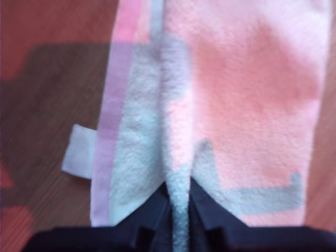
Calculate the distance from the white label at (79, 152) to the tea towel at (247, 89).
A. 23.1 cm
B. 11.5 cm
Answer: B
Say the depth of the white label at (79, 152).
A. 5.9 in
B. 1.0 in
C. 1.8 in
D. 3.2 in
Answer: A
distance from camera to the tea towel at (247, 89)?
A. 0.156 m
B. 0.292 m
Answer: A
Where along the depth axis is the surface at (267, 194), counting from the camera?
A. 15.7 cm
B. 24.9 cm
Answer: A
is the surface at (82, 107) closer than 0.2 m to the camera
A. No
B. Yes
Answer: B
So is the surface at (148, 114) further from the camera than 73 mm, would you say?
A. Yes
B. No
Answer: A
